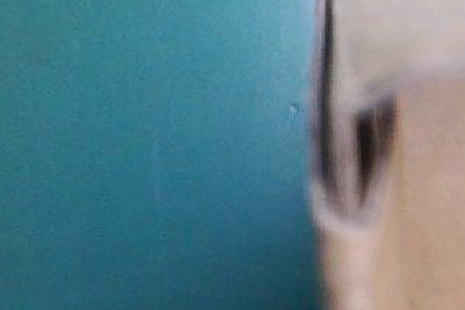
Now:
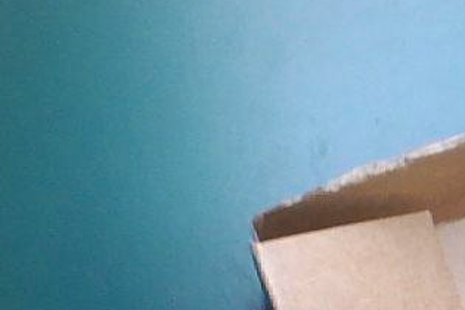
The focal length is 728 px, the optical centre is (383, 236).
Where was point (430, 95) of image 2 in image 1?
out of view
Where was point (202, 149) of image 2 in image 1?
out of view
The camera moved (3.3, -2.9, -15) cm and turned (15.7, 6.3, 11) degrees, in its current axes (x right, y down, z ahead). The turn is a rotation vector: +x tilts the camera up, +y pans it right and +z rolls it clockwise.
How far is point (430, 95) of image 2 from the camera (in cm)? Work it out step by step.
In image 1: out of view, so can't triangulate
Depth by eye ≈ 40.6 cm
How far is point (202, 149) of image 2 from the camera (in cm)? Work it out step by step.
In image 1: out of view, so can't triangulate
Depth by eye ≈ 38.3 cm
